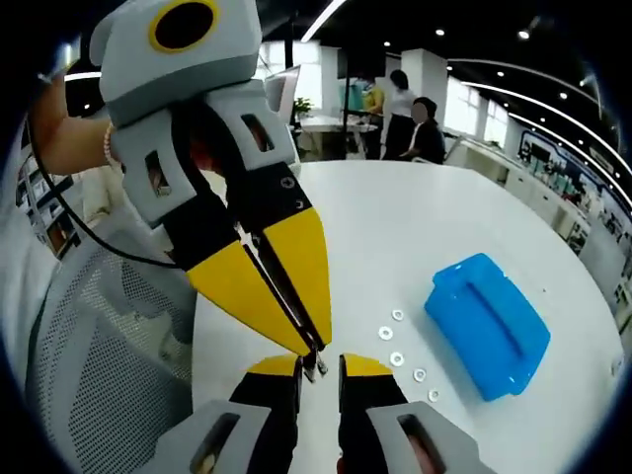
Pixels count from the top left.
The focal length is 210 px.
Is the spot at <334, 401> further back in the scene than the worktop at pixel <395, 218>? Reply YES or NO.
NO
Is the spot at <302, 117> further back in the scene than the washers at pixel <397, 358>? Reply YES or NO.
YES
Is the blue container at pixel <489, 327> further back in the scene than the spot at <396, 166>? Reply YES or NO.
NO
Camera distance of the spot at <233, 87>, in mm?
The distance from the camera to the spot at <233, 87> is 63 millimeters.
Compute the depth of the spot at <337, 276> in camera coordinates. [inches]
The spot at <337, 276> lies at roughly 10.6 inches from the camera.
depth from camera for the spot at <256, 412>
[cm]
From where the picture was taken, the spot at <256, 412> is about 5.0 centimeters away.
